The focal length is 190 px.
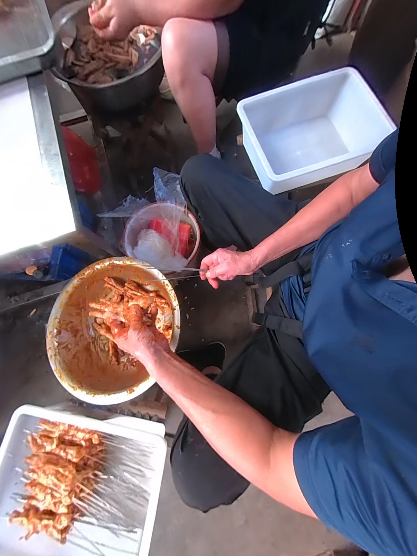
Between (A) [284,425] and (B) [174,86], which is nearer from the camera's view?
(A) [284,425]

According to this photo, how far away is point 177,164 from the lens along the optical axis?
94.5 cm

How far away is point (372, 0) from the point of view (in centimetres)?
76.1

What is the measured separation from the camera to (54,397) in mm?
691

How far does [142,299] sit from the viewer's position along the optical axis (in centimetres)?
39.5

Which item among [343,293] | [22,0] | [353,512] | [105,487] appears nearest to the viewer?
[353,512]

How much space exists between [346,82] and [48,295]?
3.832 feet

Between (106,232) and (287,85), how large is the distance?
84.1cm

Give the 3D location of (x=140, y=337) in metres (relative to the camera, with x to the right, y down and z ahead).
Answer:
(-0.123, 0.107, 0.342)

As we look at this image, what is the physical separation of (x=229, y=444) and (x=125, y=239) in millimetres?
577

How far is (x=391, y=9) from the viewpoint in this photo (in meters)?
0.772

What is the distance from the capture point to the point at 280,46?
59.5 centimetres

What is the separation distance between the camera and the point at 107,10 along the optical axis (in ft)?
1.424

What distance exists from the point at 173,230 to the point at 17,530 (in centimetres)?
79.1

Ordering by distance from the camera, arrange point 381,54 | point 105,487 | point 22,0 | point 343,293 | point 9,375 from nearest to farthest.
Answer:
point 343,293, point 105,487, point 22,0, point 9,375, point 381,54

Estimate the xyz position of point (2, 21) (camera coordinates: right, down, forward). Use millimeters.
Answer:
(-468, -584, 430)

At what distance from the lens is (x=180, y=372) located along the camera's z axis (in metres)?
0.326

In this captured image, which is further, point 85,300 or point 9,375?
point 9,375

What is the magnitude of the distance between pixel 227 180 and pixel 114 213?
0.390 meters

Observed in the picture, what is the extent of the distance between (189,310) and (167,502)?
27.28 inches

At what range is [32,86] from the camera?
1.285 feet

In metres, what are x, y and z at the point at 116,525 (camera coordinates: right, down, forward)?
(-0.207, 0.557, 0.425)

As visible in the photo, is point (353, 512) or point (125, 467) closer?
point (353, 512)
